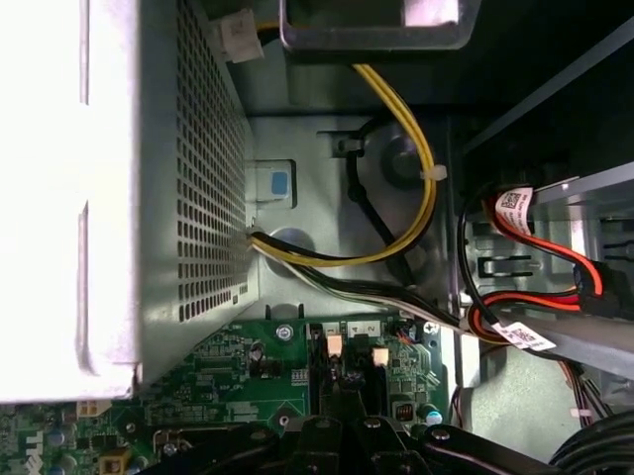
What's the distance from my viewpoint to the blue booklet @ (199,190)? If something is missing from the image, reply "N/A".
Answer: N/A
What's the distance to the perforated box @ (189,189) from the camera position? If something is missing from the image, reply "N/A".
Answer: 8.6cm
